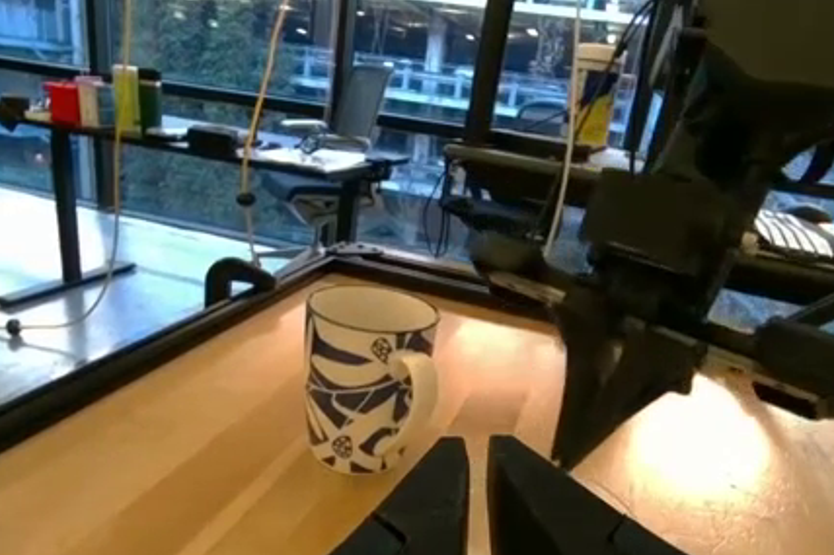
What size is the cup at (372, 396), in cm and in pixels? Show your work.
Actual size: about 12.2 cm
Endpoints: (372, 289), (372, 472)
Size in the image = 472 - 289 = 183 px
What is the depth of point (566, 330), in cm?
32.0
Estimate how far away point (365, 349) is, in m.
0.368
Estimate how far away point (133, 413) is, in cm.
44.6
